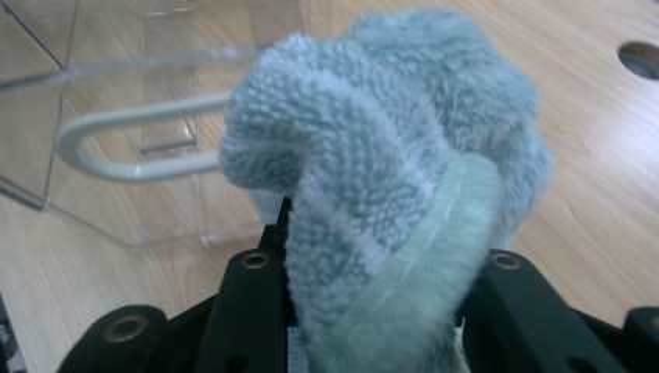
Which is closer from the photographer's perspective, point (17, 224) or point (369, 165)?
point (369, 165)

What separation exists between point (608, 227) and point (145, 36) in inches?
15.98

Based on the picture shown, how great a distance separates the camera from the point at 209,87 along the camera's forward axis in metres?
0.281

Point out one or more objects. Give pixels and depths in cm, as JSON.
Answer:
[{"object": "fluffy cloth", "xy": [389, 170], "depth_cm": 7.2}]

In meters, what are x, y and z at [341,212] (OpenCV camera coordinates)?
(0.003, 0.005, 0.070)

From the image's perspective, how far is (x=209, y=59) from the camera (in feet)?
0.970

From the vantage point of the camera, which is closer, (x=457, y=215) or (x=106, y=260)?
(x=457, y=215)

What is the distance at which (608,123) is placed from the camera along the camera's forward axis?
27.4cm

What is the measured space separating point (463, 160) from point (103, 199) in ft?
0.800

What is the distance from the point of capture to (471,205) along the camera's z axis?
76mm

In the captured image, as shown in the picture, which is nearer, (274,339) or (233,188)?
(274,339)

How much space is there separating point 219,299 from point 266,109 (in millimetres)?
39

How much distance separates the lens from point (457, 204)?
2.97 inches

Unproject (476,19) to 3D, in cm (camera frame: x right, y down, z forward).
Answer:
(14.3, -16.2, 32.5)

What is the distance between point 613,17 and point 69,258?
0.510 m

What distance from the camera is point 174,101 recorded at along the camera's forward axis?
0.262 m

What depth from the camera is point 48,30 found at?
309 millimetres

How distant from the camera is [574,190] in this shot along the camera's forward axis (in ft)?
0.806
